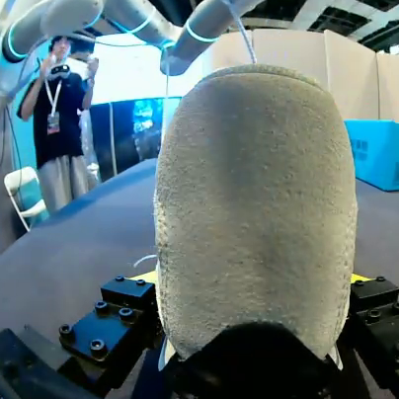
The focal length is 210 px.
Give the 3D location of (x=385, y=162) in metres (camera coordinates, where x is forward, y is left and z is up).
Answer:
(0.273, -0.347, 0.070)

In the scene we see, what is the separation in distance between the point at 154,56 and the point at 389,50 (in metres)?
5.819

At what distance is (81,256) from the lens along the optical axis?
0.654 feet

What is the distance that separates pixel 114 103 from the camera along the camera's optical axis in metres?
1.621

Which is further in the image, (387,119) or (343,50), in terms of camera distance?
(387,119)

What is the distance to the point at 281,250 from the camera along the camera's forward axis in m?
0.052

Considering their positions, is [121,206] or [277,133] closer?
[277,133]

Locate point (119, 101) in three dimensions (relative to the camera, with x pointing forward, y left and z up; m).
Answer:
(1.570, 0.742, 0.814)

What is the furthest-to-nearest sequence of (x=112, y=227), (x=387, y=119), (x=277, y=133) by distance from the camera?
(x=387, y=119) → (x=112, y=227) → (x=277, y=133)

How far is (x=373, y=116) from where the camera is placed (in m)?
1.440

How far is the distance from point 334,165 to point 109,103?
1.919 m

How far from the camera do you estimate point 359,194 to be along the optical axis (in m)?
0.290

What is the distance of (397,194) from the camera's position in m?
0.257

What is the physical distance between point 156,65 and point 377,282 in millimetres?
1959

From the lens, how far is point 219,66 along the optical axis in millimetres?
1669

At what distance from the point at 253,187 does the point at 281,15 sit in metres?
6.795

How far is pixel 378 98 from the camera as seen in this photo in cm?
138.5
